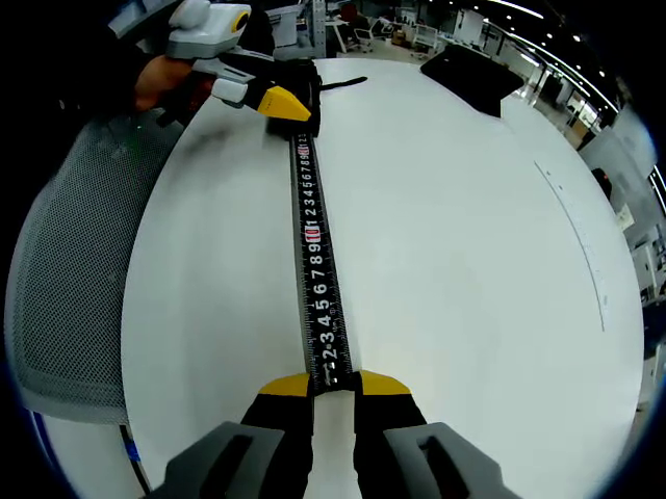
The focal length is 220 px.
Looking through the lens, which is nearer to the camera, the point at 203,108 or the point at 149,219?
the point at 149,219

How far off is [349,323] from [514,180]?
262 mm

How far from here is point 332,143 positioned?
19.8 cm

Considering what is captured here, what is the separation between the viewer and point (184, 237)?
161 millimetres

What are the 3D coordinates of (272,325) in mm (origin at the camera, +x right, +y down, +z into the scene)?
(-41, 41, 137)

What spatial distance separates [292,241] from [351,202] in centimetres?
5.6

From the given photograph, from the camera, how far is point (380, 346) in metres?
0.132

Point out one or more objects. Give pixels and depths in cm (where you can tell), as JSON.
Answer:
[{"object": "case", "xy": [297, 87], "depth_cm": 17.5}, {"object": "grey mesh chair", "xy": [73, 270]}, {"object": "blade", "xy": [311, 238], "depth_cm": 14.2}]

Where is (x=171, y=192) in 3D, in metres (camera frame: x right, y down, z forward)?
(-0.176, -0.076, 0.181)

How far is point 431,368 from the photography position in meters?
0.126

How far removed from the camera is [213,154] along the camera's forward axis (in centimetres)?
19.9

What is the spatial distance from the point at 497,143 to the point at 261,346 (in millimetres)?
371

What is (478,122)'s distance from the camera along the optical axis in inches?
9.26

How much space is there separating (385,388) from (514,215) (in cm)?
21.5

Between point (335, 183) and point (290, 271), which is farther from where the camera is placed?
point (335, 183)

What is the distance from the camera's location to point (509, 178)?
0.192m

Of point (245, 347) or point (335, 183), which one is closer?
point (245, 347)

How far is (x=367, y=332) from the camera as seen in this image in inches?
5.34
